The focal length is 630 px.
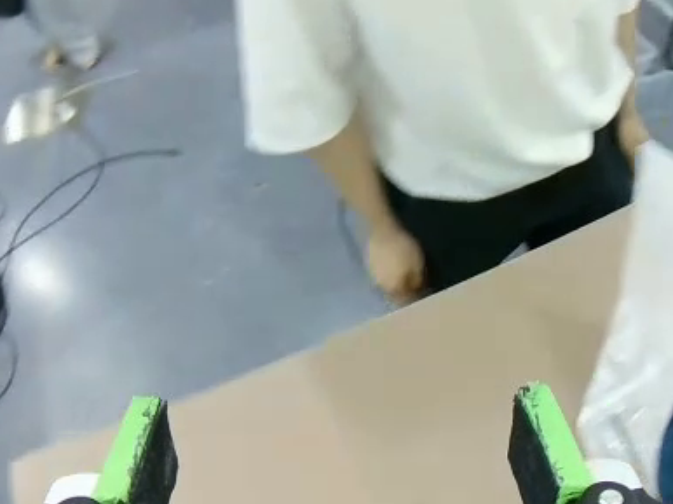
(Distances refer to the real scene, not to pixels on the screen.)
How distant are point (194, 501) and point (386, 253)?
0.386 m

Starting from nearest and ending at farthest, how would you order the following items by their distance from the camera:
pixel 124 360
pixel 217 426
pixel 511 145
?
pixel 217 426 < pixel 511 145 < pixel 124 360

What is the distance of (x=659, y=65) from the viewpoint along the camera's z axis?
1970 millimetres

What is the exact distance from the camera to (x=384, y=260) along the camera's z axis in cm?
79.0

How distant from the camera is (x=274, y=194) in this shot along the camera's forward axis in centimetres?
188.9

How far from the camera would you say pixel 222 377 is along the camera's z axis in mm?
1567

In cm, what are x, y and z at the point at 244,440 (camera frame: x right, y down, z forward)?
(-8.5, 17.5, 56.6)

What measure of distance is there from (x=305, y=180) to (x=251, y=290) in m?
0.399

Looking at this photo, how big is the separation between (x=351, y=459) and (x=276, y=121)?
1.061 ft

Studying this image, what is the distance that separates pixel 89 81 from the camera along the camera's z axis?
93.83 inches

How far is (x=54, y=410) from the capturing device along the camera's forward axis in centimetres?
158.0

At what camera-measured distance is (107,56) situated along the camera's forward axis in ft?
8.084

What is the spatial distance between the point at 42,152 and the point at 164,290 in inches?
34.88

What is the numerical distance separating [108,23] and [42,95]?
1.611ft

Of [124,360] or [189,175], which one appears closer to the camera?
[124,360]

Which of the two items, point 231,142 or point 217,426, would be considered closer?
point 217,426

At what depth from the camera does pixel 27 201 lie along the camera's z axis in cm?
204.9

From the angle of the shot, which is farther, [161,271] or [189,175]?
[189,175]

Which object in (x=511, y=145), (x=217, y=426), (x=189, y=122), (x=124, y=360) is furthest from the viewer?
(x=189, y=122)

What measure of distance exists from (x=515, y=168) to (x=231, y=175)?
138.7 cm

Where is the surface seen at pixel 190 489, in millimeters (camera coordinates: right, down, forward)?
(-134, 219, 545)

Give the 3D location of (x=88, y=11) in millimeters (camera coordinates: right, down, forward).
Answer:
(-1202, -1138, 2722)

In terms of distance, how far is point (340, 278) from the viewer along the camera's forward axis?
168.4 centimetres
